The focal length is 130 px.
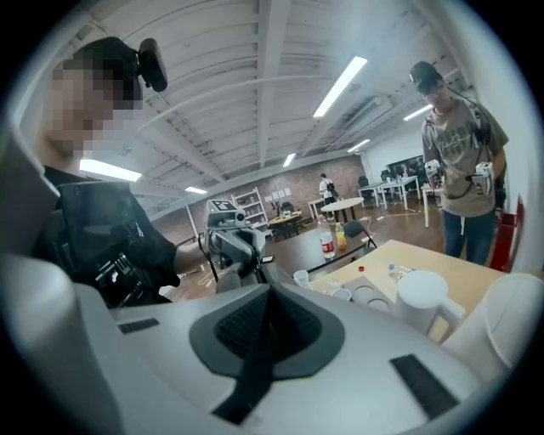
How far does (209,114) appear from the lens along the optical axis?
5.709ft

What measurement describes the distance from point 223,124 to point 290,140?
235.7cm

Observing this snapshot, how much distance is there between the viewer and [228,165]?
416.3cm

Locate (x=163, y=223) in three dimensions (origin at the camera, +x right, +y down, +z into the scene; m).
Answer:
(-4.248, 0.266, 4.167)

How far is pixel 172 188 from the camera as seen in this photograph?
3824 millimetres

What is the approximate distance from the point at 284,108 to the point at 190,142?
2.114 metres

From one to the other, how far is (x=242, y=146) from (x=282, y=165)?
2008mm

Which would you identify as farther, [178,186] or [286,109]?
[178,186]

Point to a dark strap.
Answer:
[256, 375]

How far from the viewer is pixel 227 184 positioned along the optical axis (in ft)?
15.742

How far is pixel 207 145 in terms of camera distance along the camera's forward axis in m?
2.638

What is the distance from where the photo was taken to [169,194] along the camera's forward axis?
12.175 ft

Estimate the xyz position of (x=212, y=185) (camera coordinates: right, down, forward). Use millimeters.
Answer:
(-2314, -1219, 4741)

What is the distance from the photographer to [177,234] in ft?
14.005

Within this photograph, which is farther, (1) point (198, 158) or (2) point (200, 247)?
(1) point (198, 158)

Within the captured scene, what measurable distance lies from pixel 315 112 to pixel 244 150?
2449 millimetres

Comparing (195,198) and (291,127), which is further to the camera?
(195,198)

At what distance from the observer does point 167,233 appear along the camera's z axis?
13.674 ft
